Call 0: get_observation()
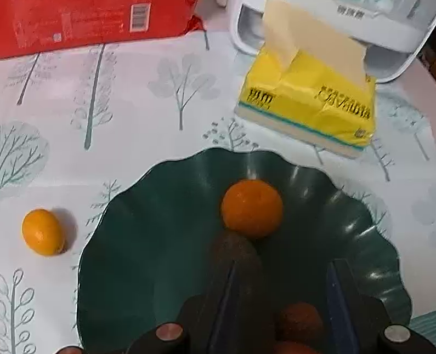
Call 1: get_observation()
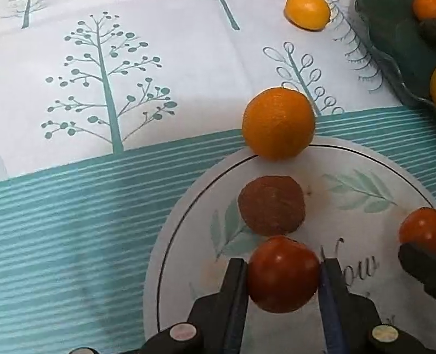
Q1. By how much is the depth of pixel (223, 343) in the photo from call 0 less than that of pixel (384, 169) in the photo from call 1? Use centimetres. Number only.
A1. 11.5

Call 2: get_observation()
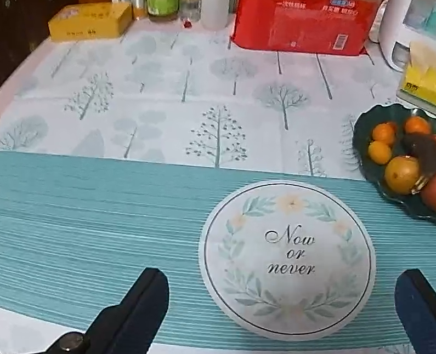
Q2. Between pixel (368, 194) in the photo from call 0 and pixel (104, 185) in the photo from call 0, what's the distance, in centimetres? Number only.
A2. 24.6

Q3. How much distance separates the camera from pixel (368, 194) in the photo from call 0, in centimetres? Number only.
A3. 30.8

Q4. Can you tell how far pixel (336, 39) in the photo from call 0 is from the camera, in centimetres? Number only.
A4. 32.3

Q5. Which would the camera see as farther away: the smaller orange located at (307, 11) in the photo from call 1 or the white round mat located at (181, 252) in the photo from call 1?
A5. smaller orange

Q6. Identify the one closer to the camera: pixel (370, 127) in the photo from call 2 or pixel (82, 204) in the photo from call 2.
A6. pixel (82, 204) in the photo from call 2

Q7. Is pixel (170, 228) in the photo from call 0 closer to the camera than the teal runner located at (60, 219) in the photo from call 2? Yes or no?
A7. Yes

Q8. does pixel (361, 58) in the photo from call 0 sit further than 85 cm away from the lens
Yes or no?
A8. No

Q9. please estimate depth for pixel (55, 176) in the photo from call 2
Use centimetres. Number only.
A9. 43.0

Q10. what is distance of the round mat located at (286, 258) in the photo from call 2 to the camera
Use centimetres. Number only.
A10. 36.1

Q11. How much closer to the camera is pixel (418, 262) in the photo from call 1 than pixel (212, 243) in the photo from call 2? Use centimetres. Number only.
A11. 23.7

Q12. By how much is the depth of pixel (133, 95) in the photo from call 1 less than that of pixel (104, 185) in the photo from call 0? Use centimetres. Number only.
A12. 7.2

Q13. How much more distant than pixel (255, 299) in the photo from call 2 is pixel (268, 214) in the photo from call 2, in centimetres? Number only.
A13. 6.8

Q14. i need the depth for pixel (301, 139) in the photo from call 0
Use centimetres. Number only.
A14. 33.4

